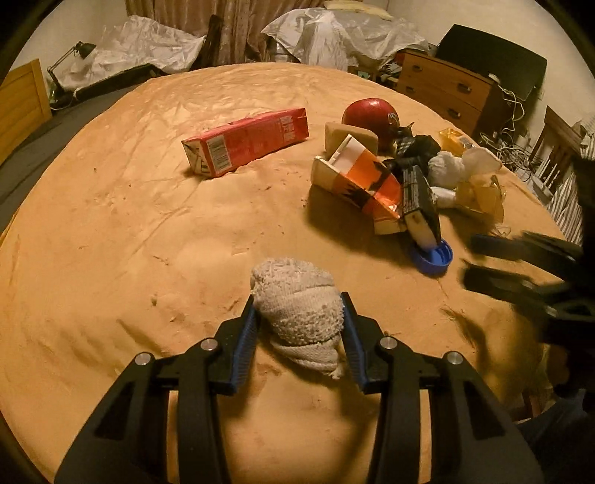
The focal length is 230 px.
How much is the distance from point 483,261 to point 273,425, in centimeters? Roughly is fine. 22 cm
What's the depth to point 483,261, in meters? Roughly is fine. 0.17 m
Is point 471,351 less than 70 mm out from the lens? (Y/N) N
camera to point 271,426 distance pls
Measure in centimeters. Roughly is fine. 8 cm
